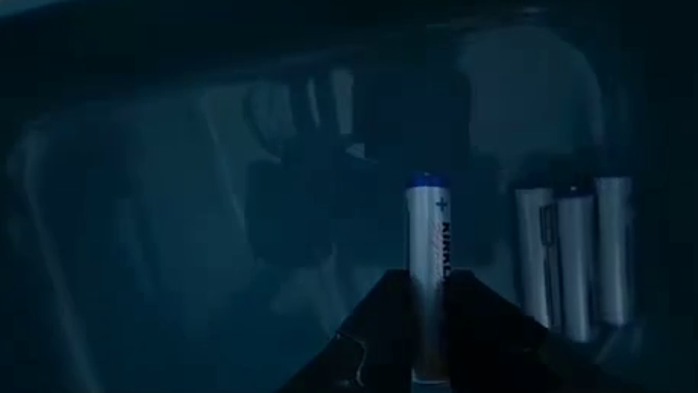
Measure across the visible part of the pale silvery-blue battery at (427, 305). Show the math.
Physical span ≈ 4.1 cm
Opposite edges: (427, 173), (427, 383)
Span in the image = 383 - 173 = 210 px
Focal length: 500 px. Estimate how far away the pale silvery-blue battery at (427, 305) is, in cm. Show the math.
Distance = focal length · physical span / span in the image = 500 · 4.1 / 210 = 9.8 cm
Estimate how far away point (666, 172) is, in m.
0.128
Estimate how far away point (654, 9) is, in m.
0.118
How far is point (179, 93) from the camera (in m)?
0.138
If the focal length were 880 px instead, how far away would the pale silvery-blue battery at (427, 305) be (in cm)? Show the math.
Distance = focal length · physical span / span in the image = 880 · 4.1 / 210 = 17.2 cm
